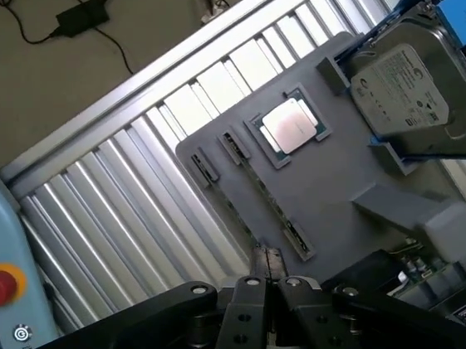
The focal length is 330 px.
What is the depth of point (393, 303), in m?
0.094
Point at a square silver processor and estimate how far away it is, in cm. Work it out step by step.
Pixel: (290, 125)
Edges: (267, 141), (310, 111)
Size in the image = √((310 - 267)² + (141 - 111)²) = 52 px
Physical size ≈ 4.9 cm
Distance from the camera = focal length · physical size / size in the image = 330 · 4.9 / 52 = 31.1 cm
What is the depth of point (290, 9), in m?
0.323
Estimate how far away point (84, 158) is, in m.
0.331
